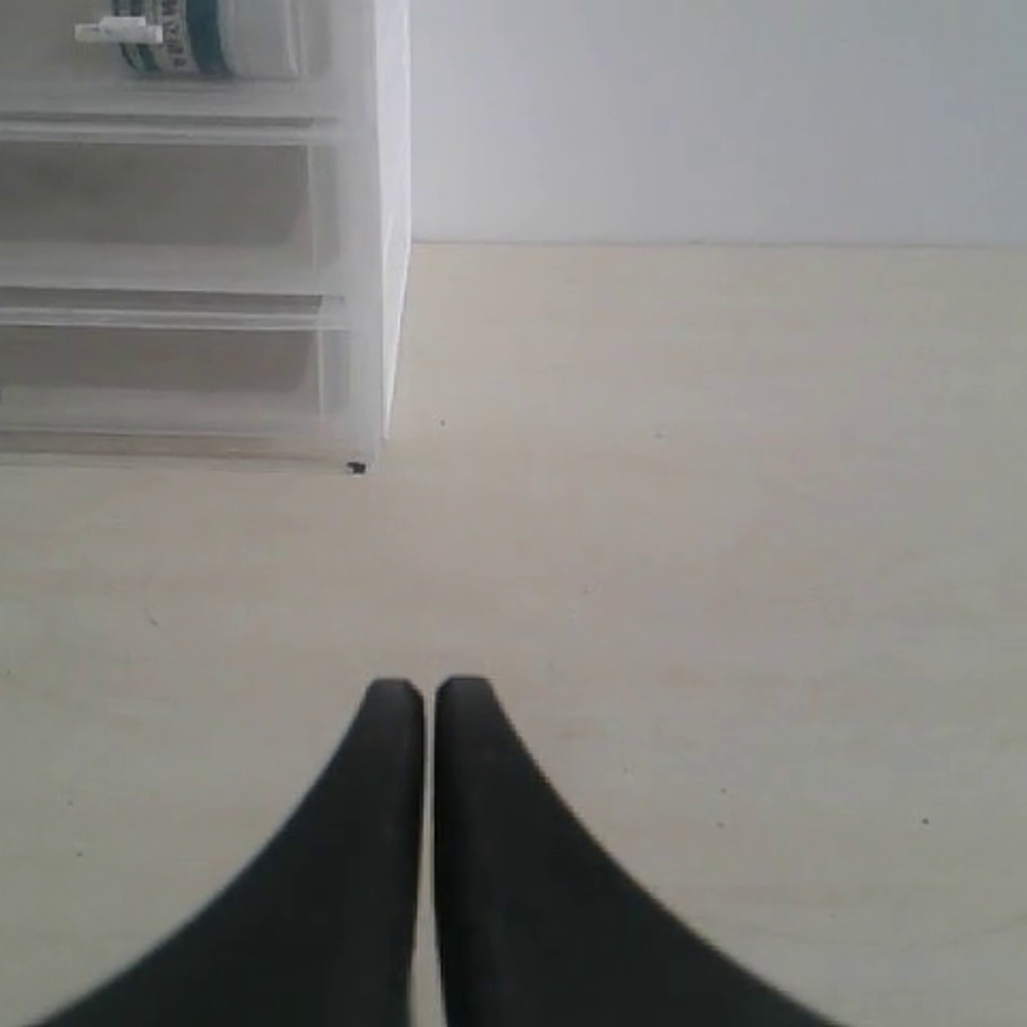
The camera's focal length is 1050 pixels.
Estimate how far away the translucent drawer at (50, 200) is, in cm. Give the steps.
Physical span ~ 5.5 cm
Endpoints: (49, 285), (51, 143)
Apparent span = sqrt((51 - 49)**2 + (285 - 143)**2) = 142 px
Distance from the camera = focal length * physical span / apparent span = 1050 * 5.5 / 142 = 40.7 cm
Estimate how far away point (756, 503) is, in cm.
42.1
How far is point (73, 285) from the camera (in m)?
0.41
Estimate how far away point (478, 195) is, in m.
0.62
